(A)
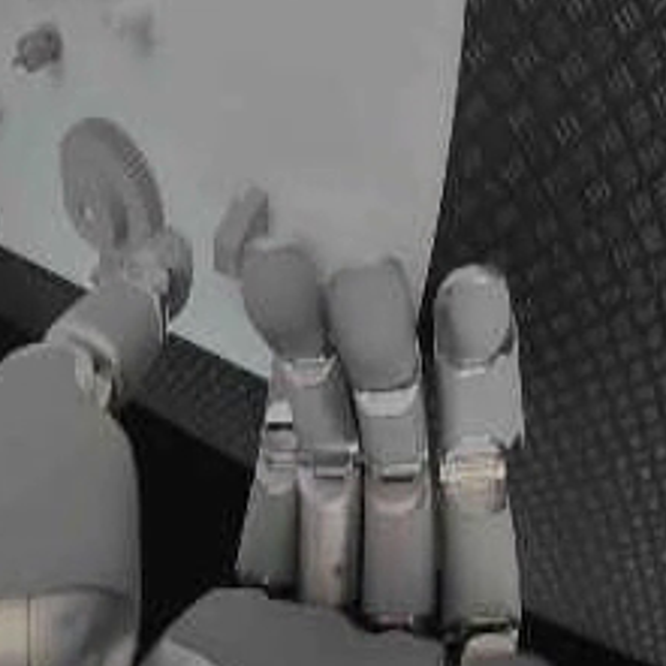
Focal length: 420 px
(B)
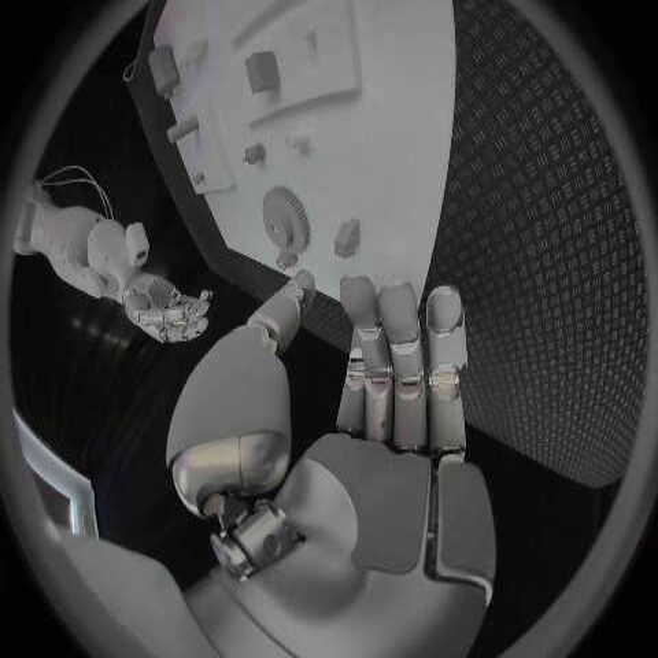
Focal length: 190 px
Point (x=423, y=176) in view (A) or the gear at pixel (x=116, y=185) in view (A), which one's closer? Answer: point (x=423, y=176) in view (A)
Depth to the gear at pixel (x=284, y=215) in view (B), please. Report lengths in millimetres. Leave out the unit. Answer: 162
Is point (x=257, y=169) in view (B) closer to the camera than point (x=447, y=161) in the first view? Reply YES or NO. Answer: NO
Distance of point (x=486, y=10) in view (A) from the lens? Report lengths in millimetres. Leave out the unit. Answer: 88
